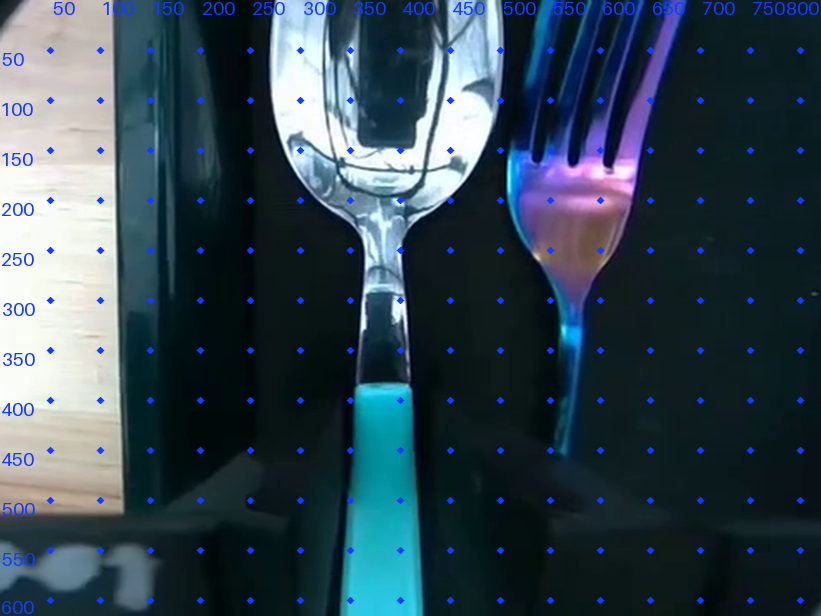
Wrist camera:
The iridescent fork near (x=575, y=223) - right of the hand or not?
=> yes
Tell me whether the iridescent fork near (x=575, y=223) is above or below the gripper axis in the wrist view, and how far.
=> up: 3.7 centimeters
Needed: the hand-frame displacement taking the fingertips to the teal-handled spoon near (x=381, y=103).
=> left: 0.2 centimeters, up: 5.7 centimeters and forward: 0.2 centimeters
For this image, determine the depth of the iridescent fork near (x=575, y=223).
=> 9.9 centimeters
